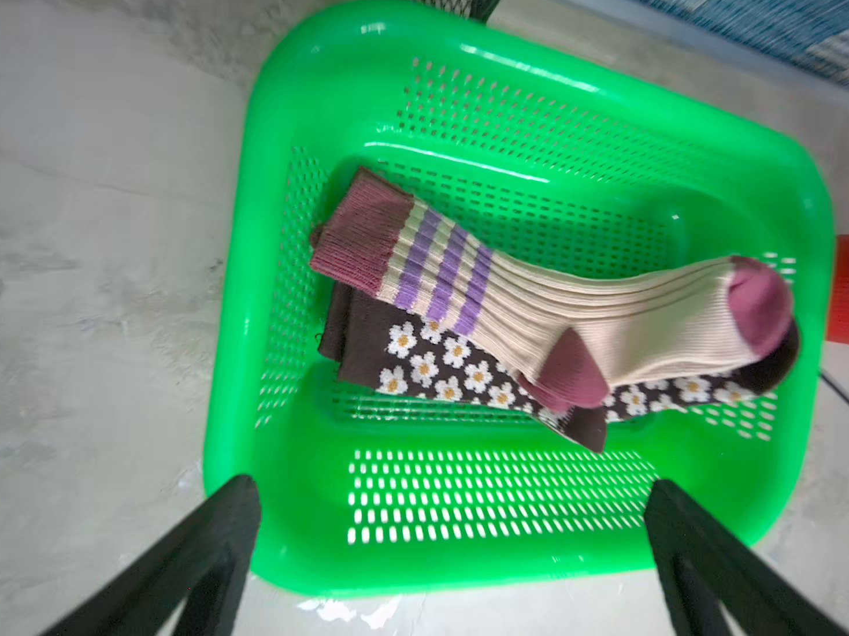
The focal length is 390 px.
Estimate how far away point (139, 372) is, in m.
0.231
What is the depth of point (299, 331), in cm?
22.3
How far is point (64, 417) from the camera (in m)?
0.222
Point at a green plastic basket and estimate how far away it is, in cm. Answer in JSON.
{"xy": [603, 177], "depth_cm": 29.5}
